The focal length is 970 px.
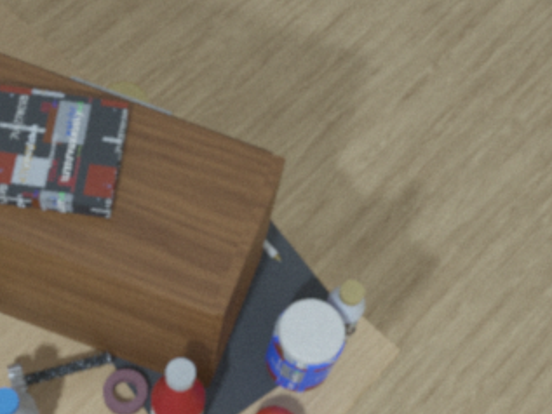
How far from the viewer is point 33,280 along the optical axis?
1.084 metres

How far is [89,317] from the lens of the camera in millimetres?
1128

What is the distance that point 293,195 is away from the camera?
210.1cm

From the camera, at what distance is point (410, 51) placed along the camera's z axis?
231.5 centimetres

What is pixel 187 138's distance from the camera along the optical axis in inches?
42.38

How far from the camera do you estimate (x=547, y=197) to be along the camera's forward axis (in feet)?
7.141

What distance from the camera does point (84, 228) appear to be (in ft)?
3.320

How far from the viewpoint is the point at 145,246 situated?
1.011 metres
